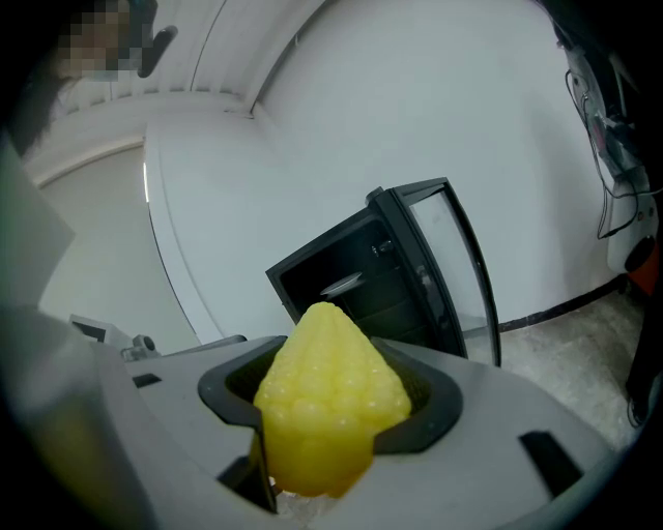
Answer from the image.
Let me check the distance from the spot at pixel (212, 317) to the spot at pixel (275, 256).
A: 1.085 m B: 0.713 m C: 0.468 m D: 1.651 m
C
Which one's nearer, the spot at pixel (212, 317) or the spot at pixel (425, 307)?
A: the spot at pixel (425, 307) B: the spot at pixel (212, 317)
A
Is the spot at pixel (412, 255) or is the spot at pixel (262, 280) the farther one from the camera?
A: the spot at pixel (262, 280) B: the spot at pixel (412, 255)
A
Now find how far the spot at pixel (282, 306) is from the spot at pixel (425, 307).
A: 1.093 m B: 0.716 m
B
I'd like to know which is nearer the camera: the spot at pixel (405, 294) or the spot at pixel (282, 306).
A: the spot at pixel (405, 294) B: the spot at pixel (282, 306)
A
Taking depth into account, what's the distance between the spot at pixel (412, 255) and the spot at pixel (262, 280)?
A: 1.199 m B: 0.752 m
B
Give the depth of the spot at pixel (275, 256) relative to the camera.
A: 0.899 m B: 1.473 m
A
